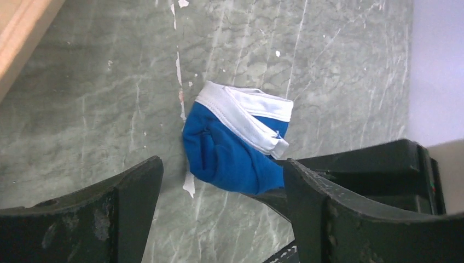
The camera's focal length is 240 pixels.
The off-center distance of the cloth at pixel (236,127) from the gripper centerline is 0.4 inches to the right.
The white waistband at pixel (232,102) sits 7.1 inches from the camera.
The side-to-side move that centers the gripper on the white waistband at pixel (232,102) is 0.3 inches to the right.
